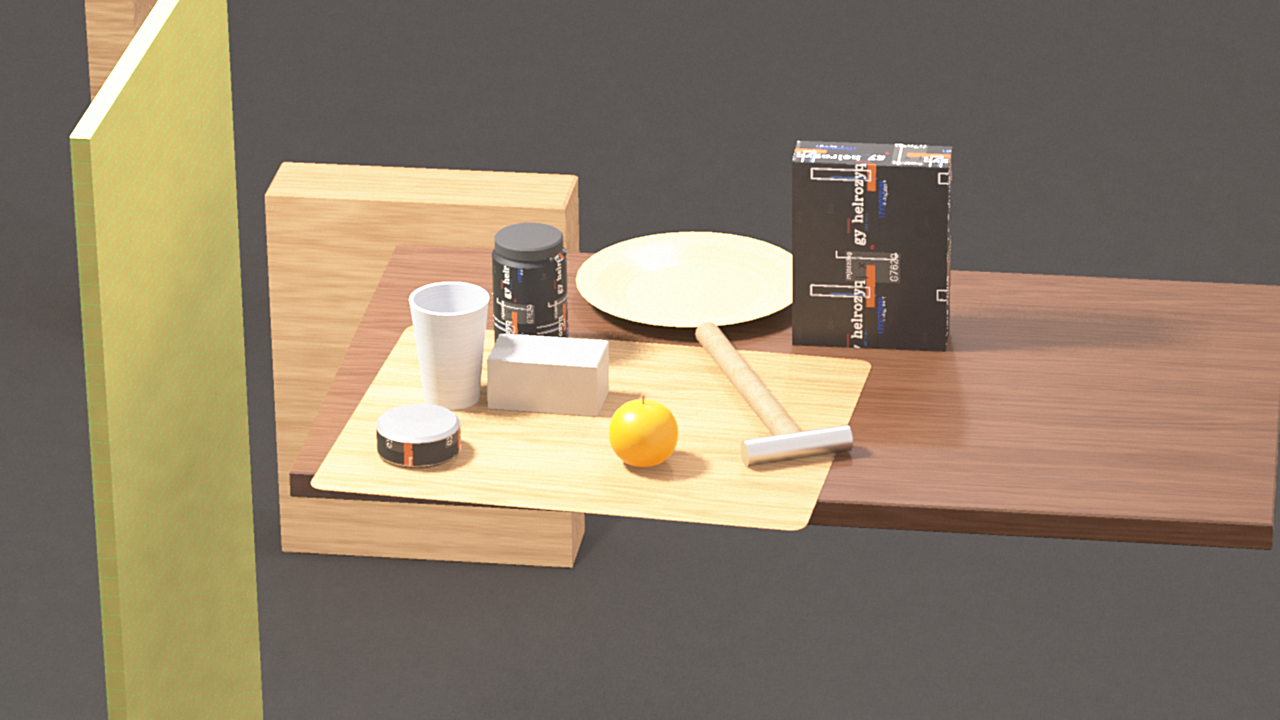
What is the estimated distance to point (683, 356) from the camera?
514.9cm

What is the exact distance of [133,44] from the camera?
500.6cm

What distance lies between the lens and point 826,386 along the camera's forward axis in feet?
16.660

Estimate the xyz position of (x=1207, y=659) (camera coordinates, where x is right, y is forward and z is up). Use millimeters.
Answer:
(748, 6473, -394)

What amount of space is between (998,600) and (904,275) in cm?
157.9

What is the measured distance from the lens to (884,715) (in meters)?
6.347

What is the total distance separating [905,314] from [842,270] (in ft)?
0.268

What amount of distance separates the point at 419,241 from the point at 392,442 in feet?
5.449

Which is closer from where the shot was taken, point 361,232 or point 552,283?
point 552,283

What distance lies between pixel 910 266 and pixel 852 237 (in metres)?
0.068

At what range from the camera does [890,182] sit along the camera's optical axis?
5079mm

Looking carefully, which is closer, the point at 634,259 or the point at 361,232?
the point at 634,259

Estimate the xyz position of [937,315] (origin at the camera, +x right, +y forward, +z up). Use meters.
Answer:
(0.311, 5.136, 0.047)

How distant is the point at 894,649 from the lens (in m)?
6.508

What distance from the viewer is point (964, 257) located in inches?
301.90

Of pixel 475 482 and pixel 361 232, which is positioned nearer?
pixel 475 482

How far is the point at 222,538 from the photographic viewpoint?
5457 mm
